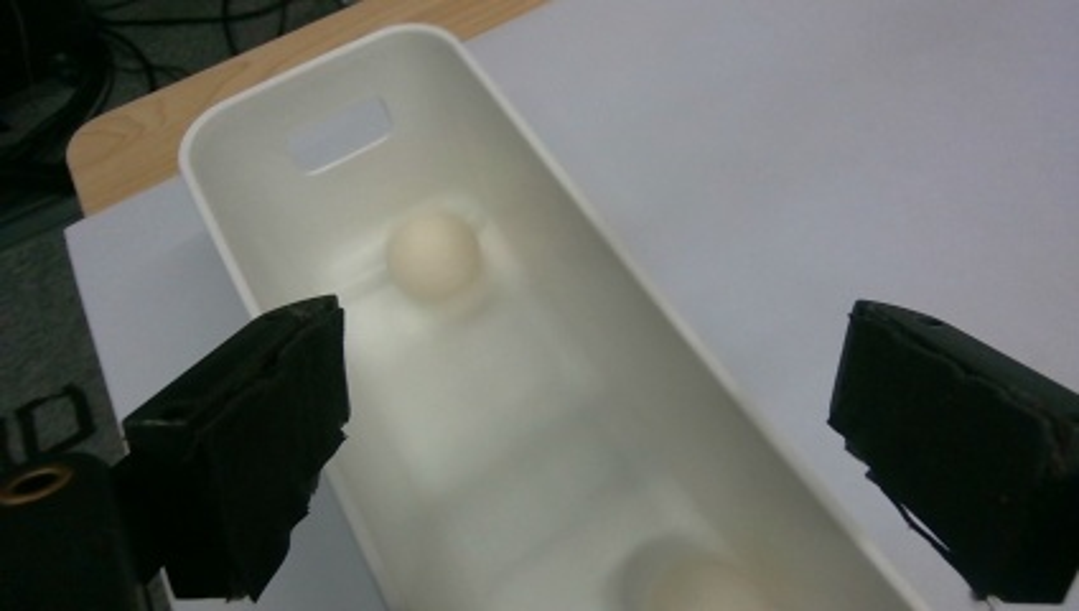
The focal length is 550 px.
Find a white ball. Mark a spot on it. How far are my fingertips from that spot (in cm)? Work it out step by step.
Where the fingertips would meet: pixel (586, 342), depth: about 11.4 cm
White ball: pixel (703, 584), depth: about 19.3 cm
Forward = object depth - fingertip depth = 19.3 - 11.4 = 7.9 cm
Right of the fingertips: about 4.8 cm
Down from the fingertips: about 9.0 cm
Distance = sqrt(forward^2 + right^2 + down^2) = sqrt(7.9^2 + 4.8^2 + 9.0^2) = 12.9 cm
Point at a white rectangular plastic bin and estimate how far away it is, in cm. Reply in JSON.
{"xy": [561, 474], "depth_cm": 21.8}
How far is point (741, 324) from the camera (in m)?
0.241
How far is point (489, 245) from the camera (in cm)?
26.0
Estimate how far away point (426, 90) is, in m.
0.211
